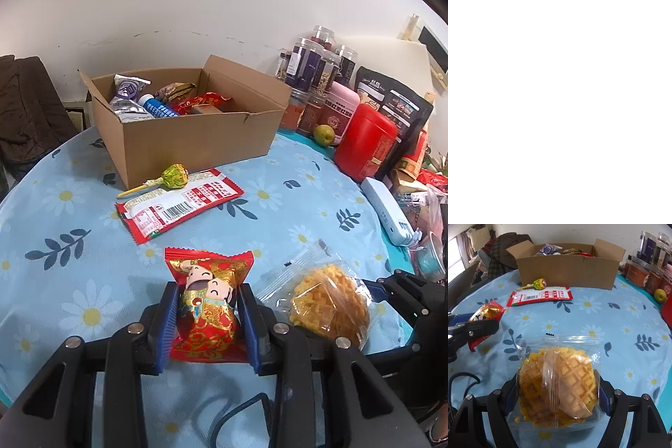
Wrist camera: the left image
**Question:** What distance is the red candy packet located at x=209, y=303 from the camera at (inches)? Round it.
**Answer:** It's 4 inches away.

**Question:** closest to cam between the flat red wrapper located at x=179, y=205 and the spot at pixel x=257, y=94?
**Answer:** The nearer one is the flat red wrapper located at x=179, y=205.

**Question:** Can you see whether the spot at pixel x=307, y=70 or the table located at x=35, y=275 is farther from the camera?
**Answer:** The spot at pixel x=307, y=70.

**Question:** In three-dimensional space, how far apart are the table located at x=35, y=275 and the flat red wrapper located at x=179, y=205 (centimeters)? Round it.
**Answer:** Around 16 centimeters.

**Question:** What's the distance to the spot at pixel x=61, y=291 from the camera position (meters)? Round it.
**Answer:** That's 0.13 meters.

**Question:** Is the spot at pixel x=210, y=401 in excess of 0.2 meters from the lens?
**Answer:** No

